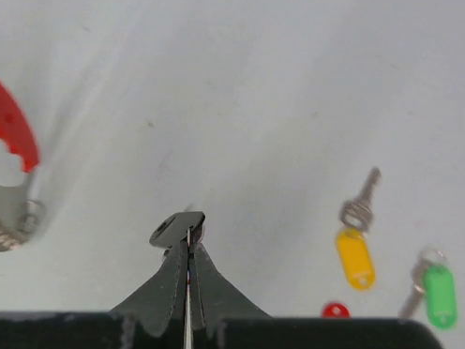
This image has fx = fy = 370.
If a person looks straight into the lens, is the green key at (438,280) on their left side relative to the yellow key at (351,243)?
Answer: yes
After swapping the positions of the green key at (438,280) and the yellow key at (351,243) in an editor, which side of the yellow key at (351,243) is the green key at (438,280) on, left or right?
Answer: left
